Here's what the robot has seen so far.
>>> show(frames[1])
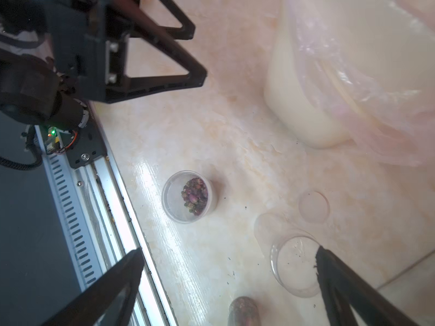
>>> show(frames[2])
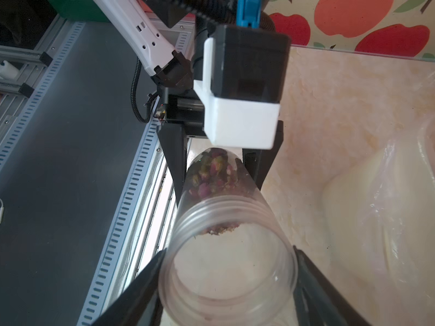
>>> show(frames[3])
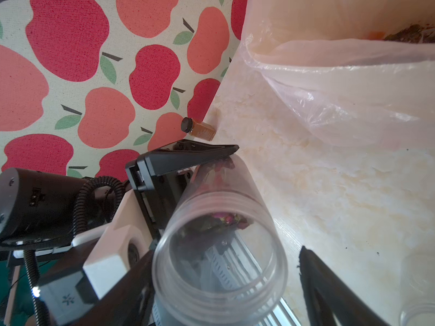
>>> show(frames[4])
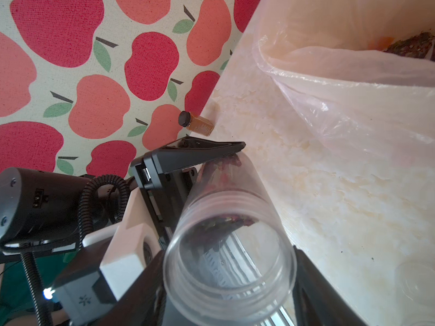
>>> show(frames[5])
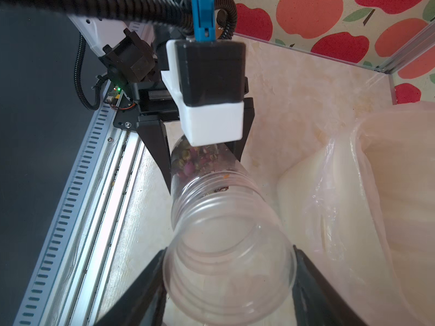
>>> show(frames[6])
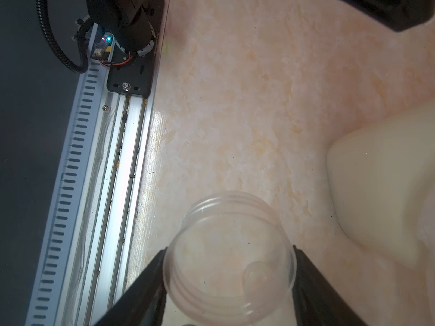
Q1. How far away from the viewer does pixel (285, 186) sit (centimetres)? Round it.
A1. Looks like 33 cm.

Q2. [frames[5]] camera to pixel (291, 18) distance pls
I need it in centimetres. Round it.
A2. I'd estimate 53 cm.

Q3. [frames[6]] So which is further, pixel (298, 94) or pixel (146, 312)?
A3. pixel (298, 94)

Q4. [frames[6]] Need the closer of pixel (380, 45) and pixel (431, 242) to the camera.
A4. Pixel (431, 242), I think.

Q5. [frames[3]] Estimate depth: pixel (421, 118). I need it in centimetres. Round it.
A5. That's 11 cm.

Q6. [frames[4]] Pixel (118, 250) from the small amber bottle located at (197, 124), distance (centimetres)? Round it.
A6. Best guess: 47 cm.

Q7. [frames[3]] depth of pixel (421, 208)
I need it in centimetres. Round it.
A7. It's roughly 25 cm from the lens.

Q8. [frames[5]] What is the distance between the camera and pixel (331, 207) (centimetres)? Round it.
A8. Around 21 cm.

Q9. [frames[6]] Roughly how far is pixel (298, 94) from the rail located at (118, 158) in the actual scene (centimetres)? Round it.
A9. roughly 36 cm

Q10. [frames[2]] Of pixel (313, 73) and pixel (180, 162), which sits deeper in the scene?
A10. That would be pixel (313, 73).

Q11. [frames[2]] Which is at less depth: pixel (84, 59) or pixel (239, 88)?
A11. pixel (239, 88)

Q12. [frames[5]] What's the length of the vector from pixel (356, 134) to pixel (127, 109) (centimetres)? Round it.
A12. I'd say 46 cm.

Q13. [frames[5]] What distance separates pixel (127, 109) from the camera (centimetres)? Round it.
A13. Close to 45 cm.

